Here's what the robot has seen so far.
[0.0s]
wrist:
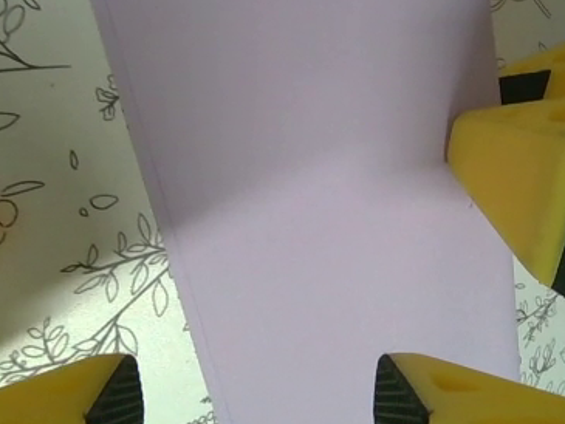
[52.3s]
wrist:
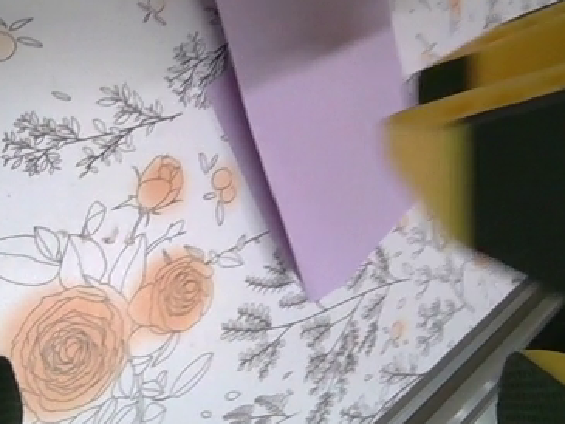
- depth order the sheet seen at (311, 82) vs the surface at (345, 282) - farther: surface at (345, 282)
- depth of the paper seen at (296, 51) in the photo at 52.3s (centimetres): 22.6
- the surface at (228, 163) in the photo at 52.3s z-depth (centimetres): 21.6
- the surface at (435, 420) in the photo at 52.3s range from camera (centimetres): 33.6
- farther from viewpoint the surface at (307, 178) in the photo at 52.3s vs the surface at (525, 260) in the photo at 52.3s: surface at (307, 178) in the photo at 52.3s
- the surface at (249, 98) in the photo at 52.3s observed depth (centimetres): 21.2
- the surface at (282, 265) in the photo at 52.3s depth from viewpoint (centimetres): 24.3
